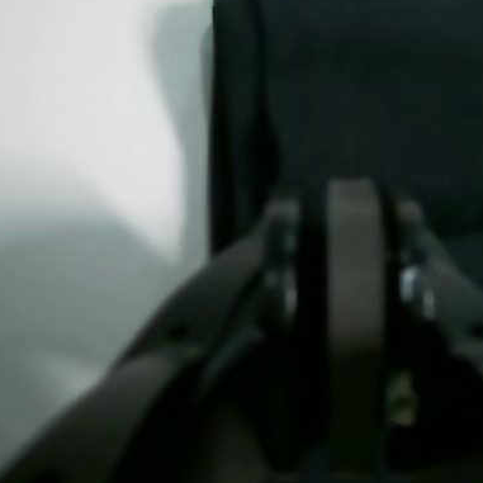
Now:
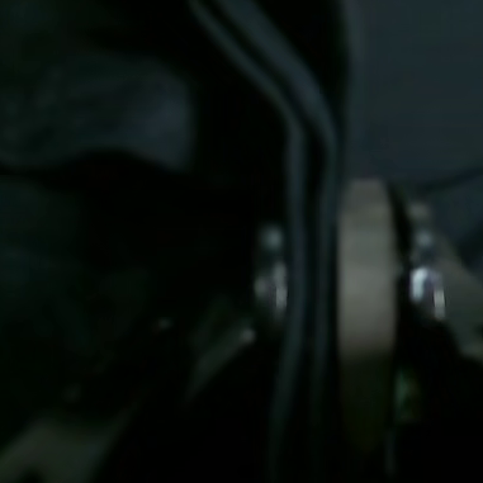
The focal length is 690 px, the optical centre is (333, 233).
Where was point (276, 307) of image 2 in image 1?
on the gripper
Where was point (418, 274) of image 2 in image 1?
on the gripper
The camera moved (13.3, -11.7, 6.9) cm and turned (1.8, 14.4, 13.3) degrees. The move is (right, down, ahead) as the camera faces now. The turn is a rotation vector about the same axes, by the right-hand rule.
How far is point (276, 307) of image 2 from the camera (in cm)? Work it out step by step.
Same point in image 1: it moves with the camera, so can't triangulate
Depth ≈ 9.4 cm
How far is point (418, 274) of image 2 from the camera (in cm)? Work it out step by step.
Same point in image 1: it moves with the camera, so can't triangulate
Depth ≈ 9.5 cm
